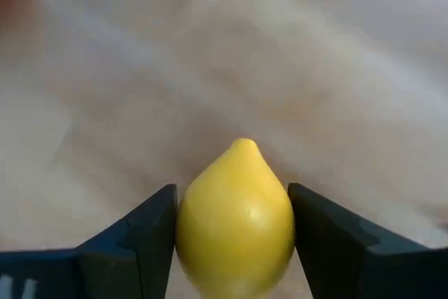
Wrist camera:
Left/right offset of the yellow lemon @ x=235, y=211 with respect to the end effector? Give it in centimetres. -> 0.3 to the left
